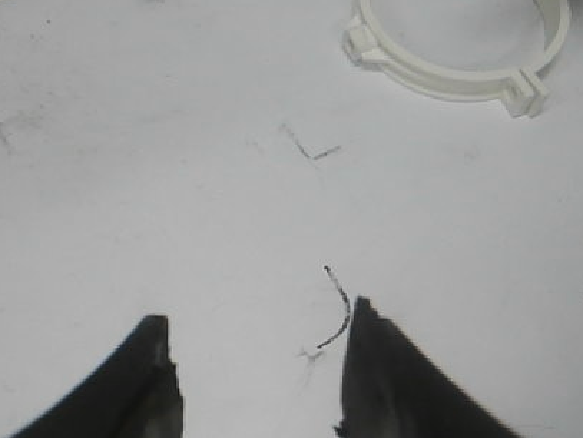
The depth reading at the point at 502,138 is 15.4 inches.
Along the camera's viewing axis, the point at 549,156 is 15.3 inches out.
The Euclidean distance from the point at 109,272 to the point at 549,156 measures 9.5 inches.
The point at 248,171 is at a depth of 14.6 inches.
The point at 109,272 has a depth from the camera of 13.5 inches.
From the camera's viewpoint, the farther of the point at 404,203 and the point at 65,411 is the point at 404,203.
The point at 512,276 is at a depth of 14.0 inches.
